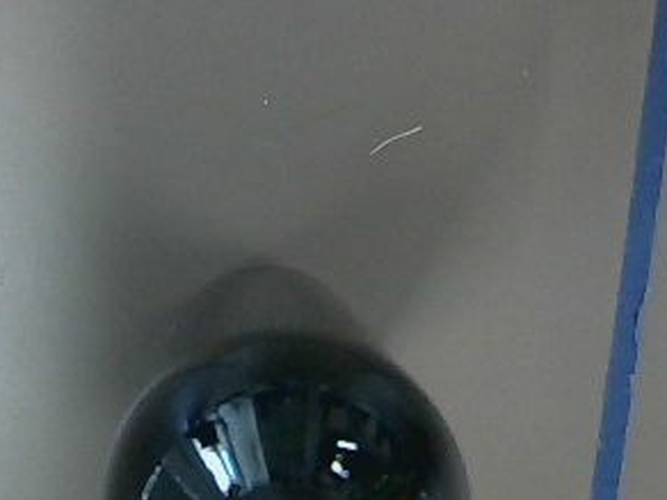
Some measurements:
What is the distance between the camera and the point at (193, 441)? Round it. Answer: 8 in
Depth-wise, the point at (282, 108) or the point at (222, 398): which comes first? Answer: the point at (222, 398)
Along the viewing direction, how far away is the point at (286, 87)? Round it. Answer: 14 in
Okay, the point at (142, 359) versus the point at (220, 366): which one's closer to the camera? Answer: the point at (220, 366)
